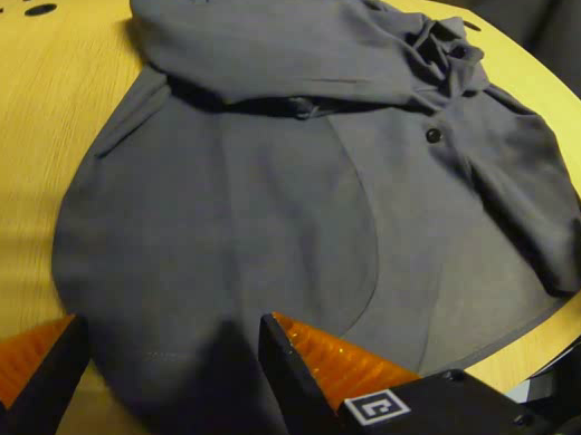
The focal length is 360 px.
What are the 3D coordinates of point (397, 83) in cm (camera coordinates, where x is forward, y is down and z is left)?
(30.9, -13.5, -10.9)

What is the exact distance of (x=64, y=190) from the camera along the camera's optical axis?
0.20m

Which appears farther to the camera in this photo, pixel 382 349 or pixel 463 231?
pixel 463 231

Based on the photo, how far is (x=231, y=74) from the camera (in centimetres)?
25.7

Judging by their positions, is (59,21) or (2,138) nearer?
(2,138)

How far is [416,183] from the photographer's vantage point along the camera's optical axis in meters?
0.26

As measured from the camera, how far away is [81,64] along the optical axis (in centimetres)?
28.5

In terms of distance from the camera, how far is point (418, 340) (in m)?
0.19

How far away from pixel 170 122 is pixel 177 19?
0.430ft

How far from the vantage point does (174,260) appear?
189 millimetres

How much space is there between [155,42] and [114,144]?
0.416ft

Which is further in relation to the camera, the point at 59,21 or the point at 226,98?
the point at 59,21

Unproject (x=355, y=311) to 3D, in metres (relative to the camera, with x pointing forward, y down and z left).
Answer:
(0.197, 0.060, -0.040)

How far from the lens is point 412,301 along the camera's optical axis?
20.7cm

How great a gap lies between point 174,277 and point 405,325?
0.14 meters

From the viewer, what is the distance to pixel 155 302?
17.3 cm

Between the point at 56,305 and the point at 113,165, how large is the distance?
0.11m

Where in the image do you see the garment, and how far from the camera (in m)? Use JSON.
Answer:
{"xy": [267, 201], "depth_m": 0.226}
